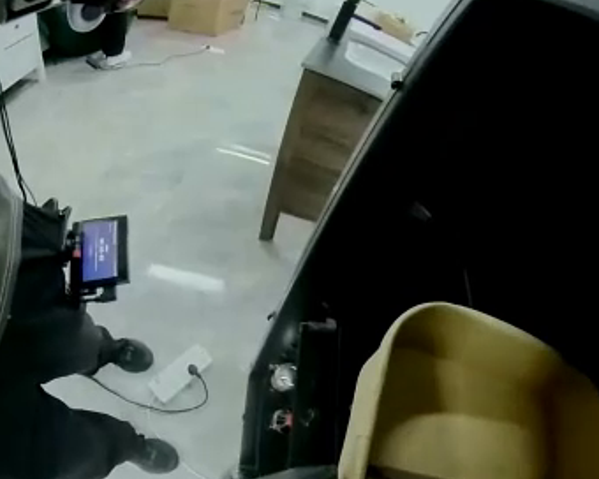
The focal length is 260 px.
farther of point (115, 319) and point (138, 199) ... point (138, 199)
farther of point (215, 289) and point (245, 138) ... point (245, 138)
farther of point (247, 143) and point (226, 363) ... point (247, 143)
